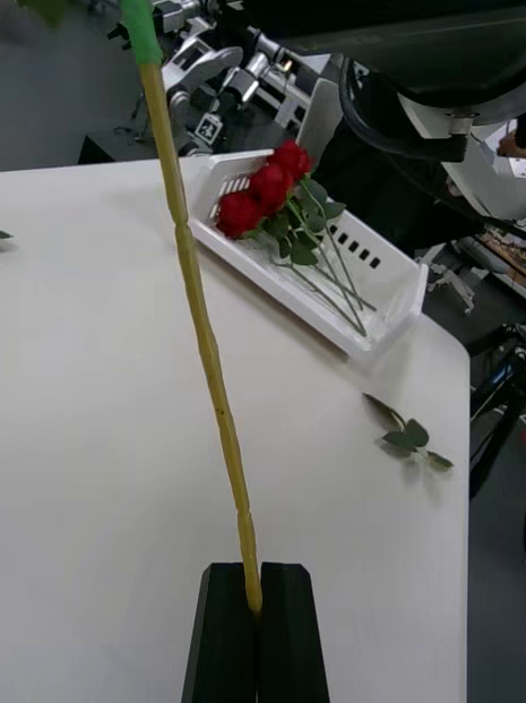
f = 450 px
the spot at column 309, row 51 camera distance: 5.8 in
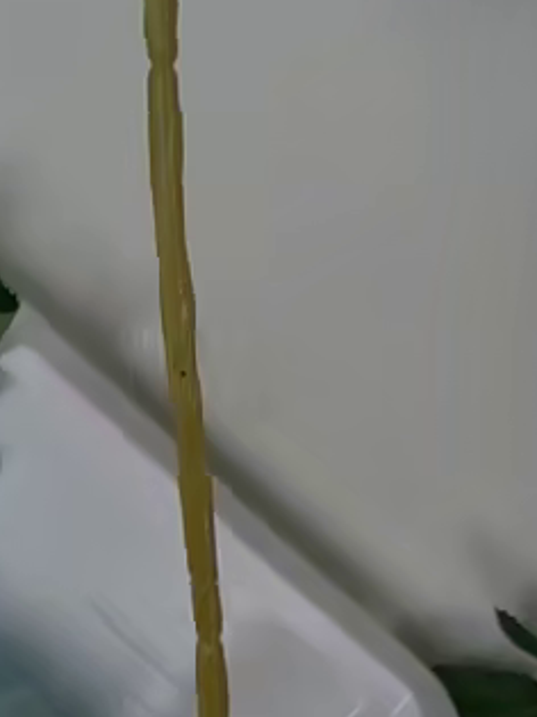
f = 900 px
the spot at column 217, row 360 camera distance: 13.6 in
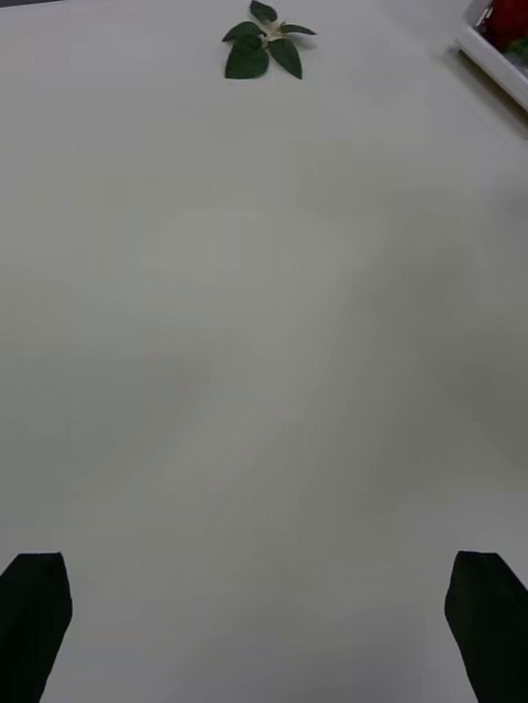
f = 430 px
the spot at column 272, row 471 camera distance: 11.6 in
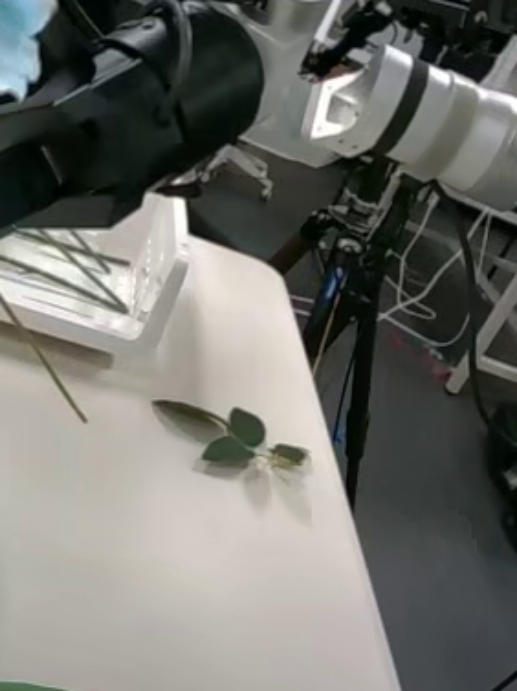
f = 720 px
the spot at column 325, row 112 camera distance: 18.0 in
